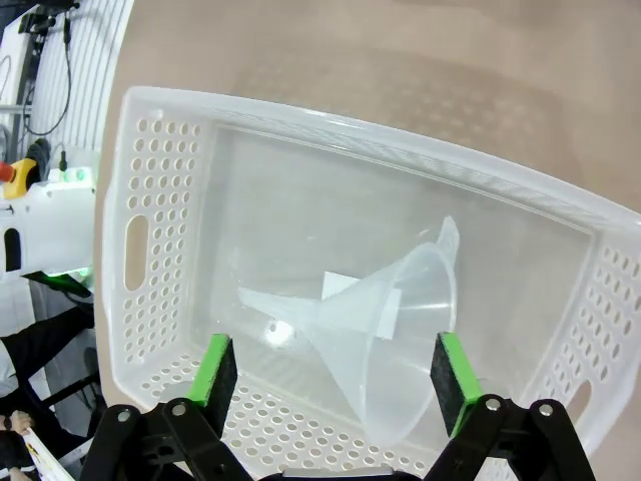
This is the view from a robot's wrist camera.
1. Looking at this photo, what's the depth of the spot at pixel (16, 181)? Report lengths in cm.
Depth: 51.0 cm.
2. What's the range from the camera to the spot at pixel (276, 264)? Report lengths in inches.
Its depth is about 9.6 in.
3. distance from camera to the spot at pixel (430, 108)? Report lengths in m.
0.189 m or so.
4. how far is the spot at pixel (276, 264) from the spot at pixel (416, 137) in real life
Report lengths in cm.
It comes to 14.4 cm.
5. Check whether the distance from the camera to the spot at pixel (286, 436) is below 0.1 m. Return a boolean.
false
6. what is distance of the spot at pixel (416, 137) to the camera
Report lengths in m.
Somewhere near 0.127 m.
